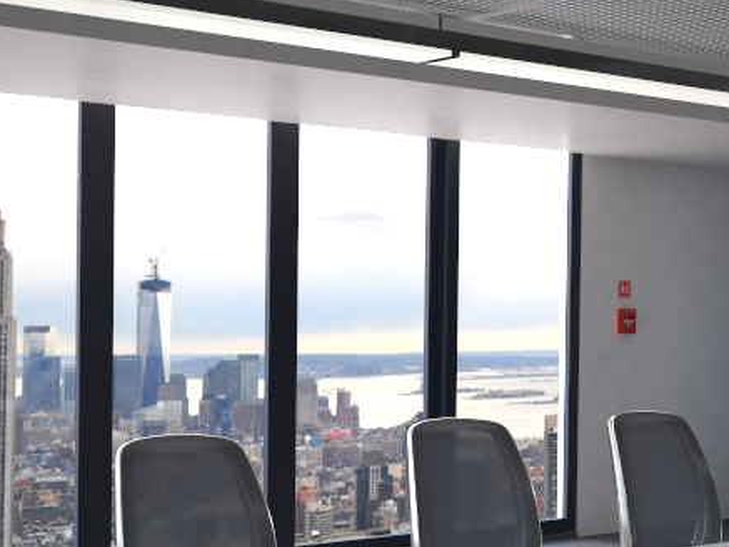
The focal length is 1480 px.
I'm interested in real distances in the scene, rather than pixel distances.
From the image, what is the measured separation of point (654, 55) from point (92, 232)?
3.06 metres

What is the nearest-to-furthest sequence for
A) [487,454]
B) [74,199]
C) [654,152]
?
[487,454] < [74,199] < [654,152]

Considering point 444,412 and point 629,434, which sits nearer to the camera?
point 629,434

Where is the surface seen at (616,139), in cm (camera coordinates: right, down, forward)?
(150, -80, 875)

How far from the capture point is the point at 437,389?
9179 mm

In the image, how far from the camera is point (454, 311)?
362 inches

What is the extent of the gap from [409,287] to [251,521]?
4949 millimetres

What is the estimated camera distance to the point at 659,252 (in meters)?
10.2

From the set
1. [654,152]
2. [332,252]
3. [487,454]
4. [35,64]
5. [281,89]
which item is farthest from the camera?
[654,152]

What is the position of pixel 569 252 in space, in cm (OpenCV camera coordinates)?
(136, -14, 977)

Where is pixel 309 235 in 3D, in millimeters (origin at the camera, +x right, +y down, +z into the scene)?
(-316, -216, 8656)

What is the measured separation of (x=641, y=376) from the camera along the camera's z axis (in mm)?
10116

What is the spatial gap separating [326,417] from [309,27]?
4026 mm

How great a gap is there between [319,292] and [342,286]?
171 millimetres

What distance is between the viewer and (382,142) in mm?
8965

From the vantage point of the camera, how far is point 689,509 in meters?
5.23

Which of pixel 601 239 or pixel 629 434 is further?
pixel 601 239

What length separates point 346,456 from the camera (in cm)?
879

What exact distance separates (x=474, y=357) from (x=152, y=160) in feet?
8.11

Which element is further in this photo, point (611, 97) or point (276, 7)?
point (611, 97)

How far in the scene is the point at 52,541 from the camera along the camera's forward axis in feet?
25.3

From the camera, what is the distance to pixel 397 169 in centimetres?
903

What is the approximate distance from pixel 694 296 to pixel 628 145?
5.88 feet
